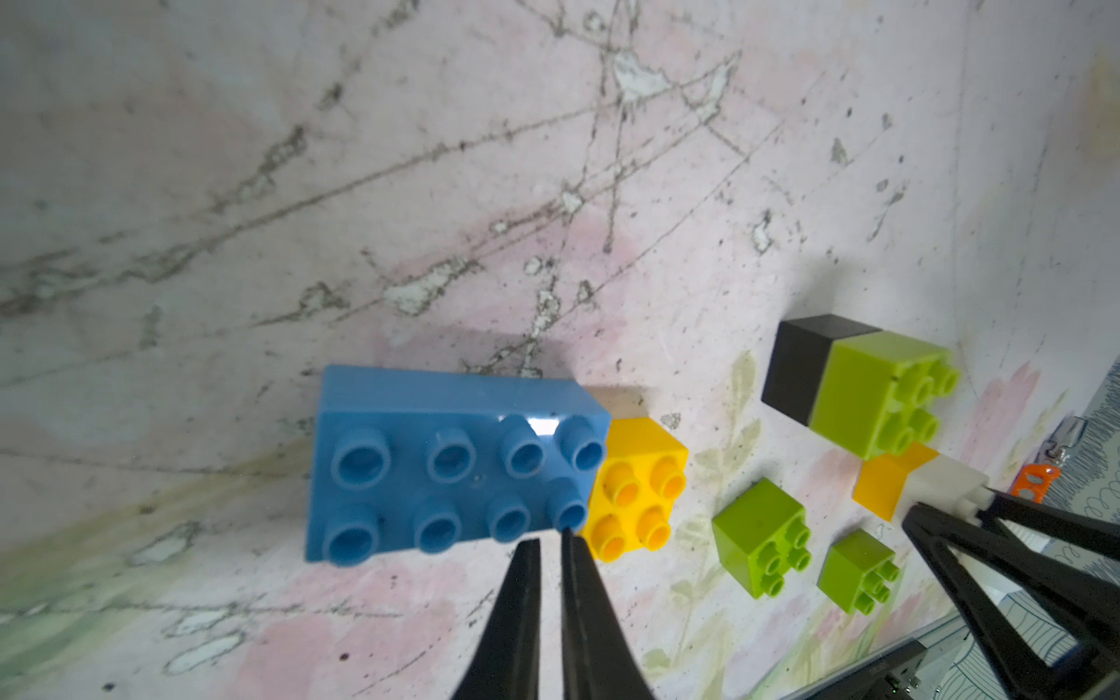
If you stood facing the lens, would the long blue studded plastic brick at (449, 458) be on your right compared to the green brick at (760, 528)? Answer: yes
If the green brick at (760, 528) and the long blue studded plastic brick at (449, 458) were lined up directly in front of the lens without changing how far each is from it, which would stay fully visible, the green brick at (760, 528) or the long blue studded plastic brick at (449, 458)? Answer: the long blue studded plastic brick
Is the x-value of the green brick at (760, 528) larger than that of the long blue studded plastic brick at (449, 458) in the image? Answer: yes
